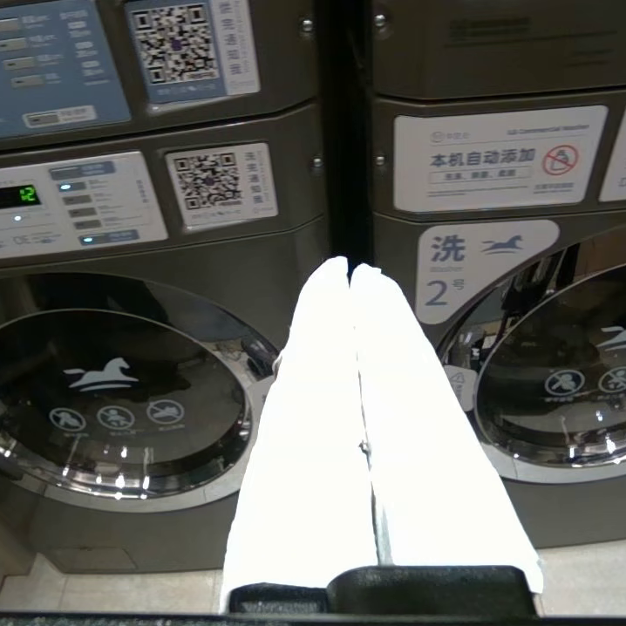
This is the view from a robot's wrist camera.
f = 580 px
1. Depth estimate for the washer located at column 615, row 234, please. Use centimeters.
63.5cm
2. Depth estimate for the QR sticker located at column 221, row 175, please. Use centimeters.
57.7cm
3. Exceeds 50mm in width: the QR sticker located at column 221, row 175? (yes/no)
yes
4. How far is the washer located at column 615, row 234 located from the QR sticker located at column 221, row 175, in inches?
17.2in
